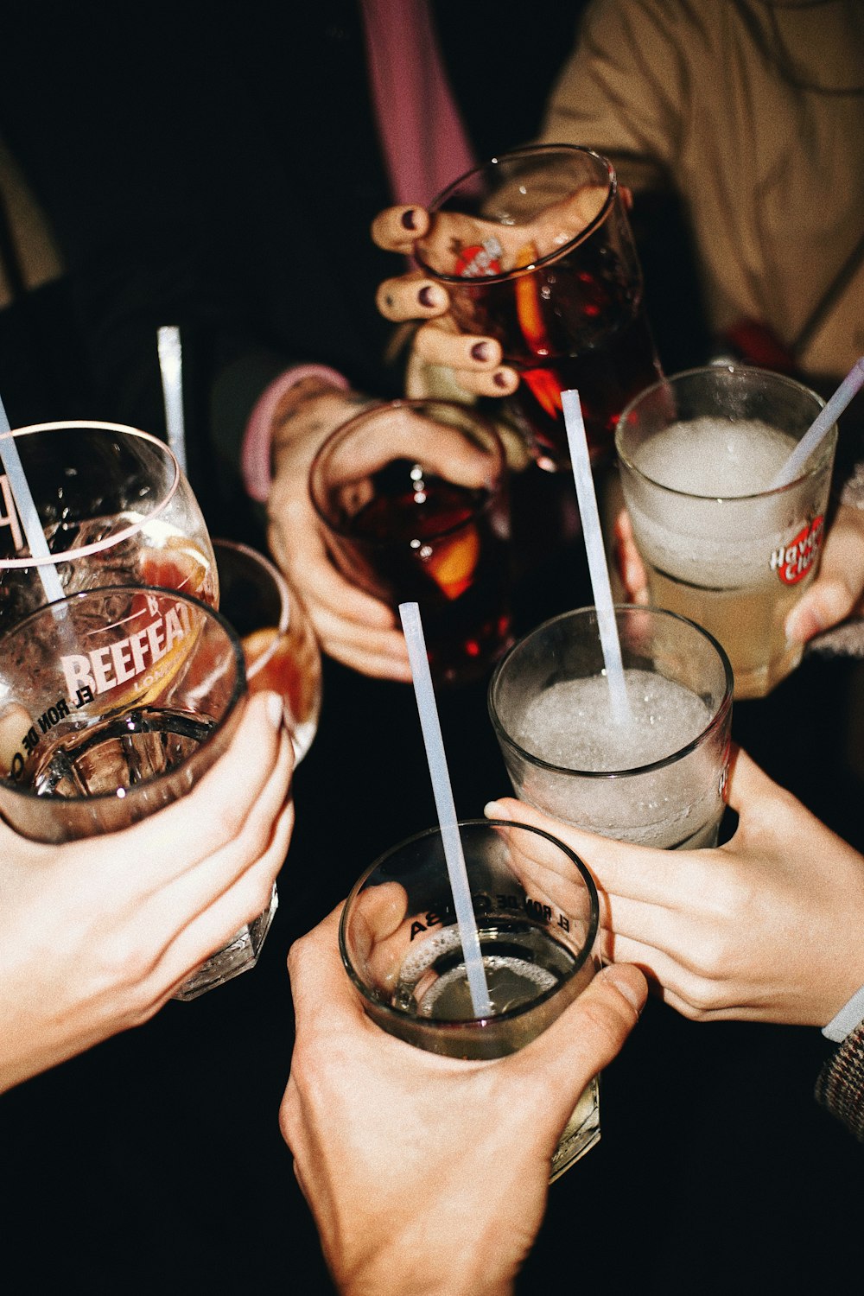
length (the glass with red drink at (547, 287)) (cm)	12.7
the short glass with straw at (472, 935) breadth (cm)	8.2
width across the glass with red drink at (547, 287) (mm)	76
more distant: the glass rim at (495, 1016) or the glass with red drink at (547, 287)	glass with red drink
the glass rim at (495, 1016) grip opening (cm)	7.6
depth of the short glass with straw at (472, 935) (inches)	17.1
